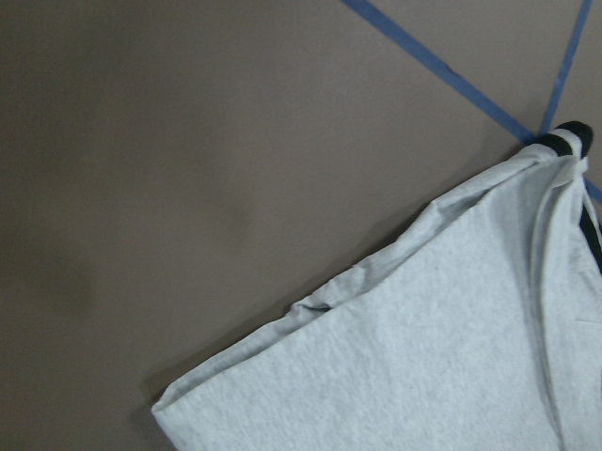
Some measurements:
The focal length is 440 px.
Measured in 3D, the distance from the spot at pixel (183, 135) to the spot at pixel (164, 268) is 6 centimeters.
The straight-line distance between the spot at pixel (309, 205) and the spot at pixel (311, 409) is 11 centimeters.
From the look of it, the spot at pixel (362, 136) is 23 centimeters from the camera.
Looking through the camera, the spot at pixel (309, 205) is about 23 centimeters away.
The distance between the lens and the spot at pixel (164, 268) is 20 centimeters.
The spot at pixel (253, 31) is at a depth of 20 centimeters.
